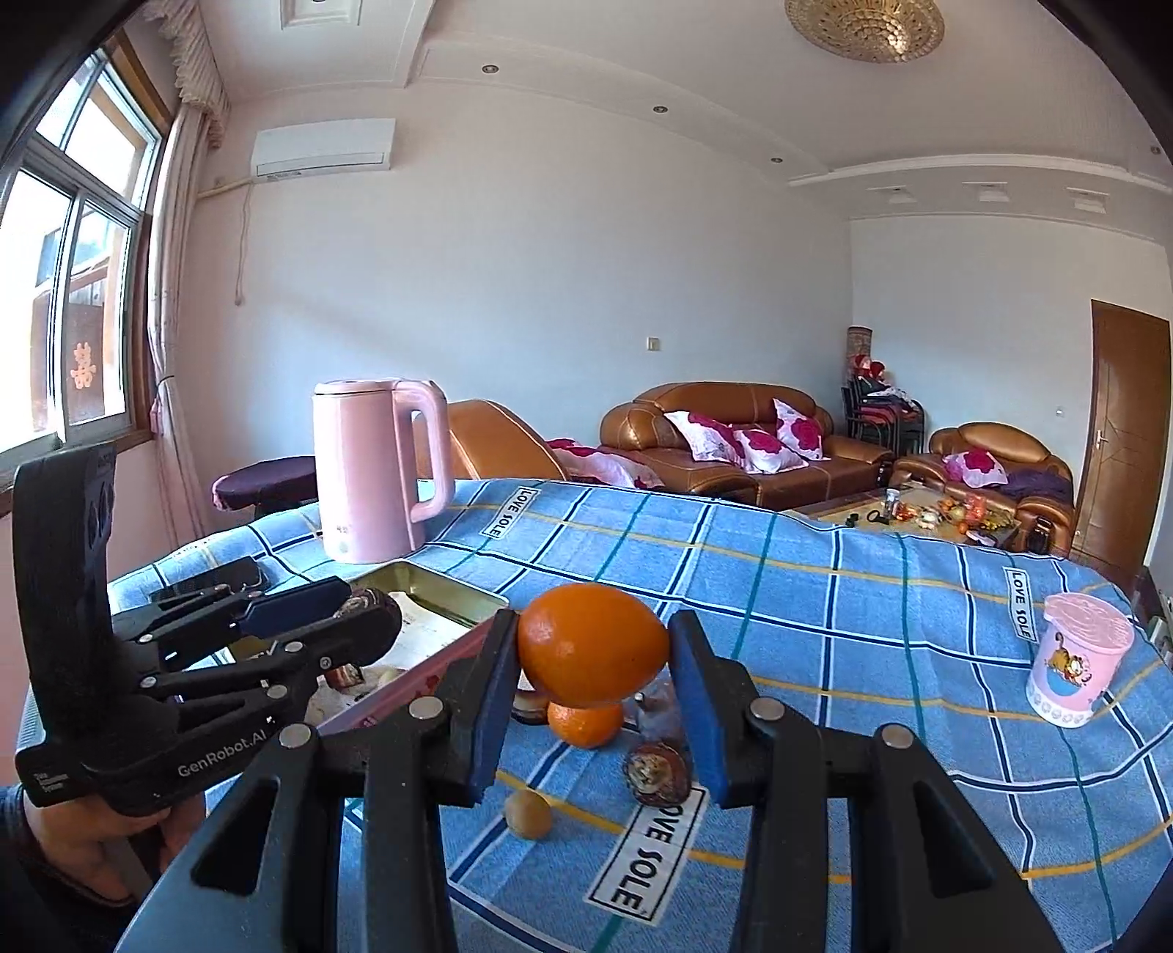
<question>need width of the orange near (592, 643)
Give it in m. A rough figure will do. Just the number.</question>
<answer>0.04</answer>
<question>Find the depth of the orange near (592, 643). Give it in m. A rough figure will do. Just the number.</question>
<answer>0.10</answer>
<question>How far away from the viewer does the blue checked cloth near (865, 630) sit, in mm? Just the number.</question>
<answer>340</answer>
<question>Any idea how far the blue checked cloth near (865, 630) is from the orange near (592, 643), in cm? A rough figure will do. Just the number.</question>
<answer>35</answer>
